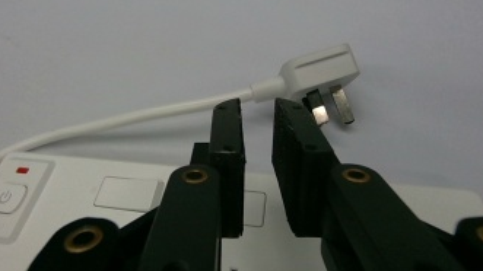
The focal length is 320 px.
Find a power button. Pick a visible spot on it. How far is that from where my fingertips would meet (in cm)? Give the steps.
Where the fingertips would meet: pixel (255, 123), depth: about 11.2 cm
Power button: pixel (8, 194), depth: about 14.4 cm
Forward = object depth - fingertip depth = 14.4 - 11.2 = 3.2 cm
Right of the fingertips: about -11.1 cm
Down from the fingertips: about 3.5 cm
Total distance = sqrt(forward^2 + right^2 + down^2) = sqrt(3.2^2 + (-11.1)^2 + 3.5^2) = 12.1 cm
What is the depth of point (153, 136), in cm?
18.3
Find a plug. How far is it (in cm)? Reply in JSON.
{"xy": [315, 75], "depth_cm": 15.1}
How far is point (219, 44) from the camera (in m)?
0.22
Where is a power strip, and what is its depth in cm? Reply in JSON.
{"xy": [47, 190], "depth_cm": 14.3}
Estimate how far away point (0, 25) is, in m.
0.29
